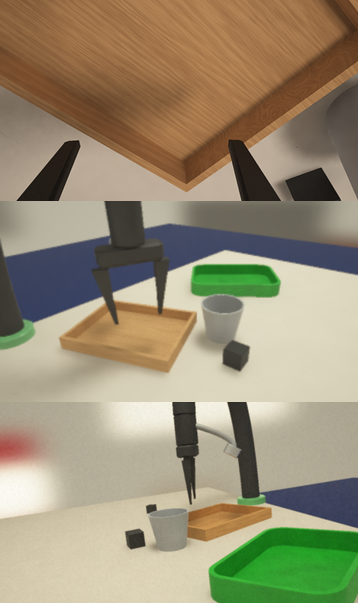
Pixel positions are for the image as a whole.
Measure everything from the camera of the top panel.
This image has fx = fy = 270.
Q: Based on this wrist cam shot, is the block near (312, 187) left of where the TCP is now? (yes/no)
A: No.
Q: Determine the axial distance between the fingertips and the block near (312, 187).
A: About 0.051 m.
